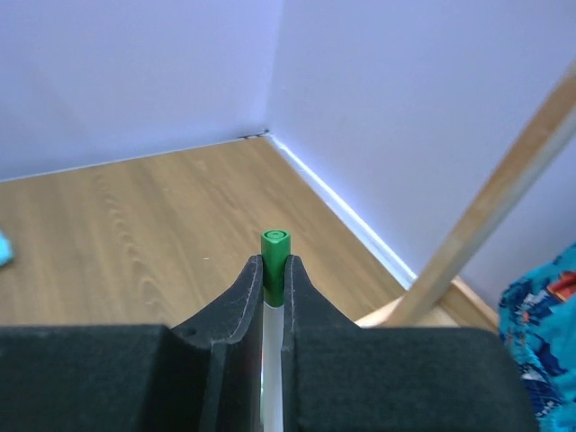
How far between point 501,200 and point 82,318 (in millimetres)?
426

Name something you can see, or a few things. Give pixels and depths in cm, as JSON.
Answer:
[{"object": "white marker", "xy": [276, 247], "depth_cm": 13.7}]

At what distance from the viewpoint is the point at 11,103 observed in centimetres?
49.7

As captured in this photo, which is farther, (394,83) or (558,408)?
(394,83)

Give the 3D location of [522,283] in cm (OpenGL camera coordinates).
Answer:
(20.6, -5.8, -31.1)

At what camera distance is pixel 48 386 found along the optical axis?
31mm

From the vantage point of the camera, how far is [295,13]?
599 millimetres

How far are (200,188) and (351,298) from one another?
0.30m

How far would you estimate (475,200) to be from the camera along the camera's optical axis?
0.27 meters

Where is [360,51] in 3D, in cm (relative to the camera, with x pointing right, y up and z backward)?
(10.1, 24.0, -50.8)

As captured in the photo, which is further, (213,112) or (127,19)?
(213,112)

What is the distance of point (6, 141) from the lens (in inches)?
20.64

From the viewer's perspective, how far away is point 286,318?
0.09 m

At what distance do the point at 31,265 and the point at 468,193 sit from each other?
539mm

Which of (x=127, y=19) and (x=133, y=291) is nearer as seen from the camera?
(x=133, y=291)

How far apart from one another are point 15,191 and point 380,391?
624 mm

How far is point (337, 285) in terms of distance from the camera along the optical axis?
0.49 m

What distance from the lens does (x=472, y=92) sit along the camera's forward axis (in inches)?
15.47
